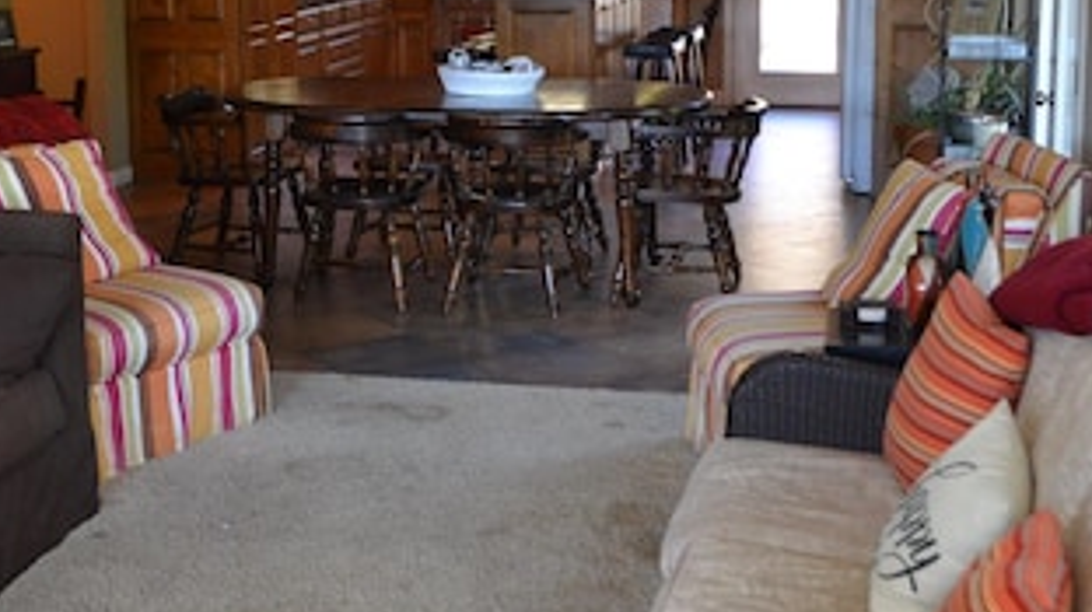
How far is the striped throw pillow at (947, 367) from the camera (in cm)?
316.6
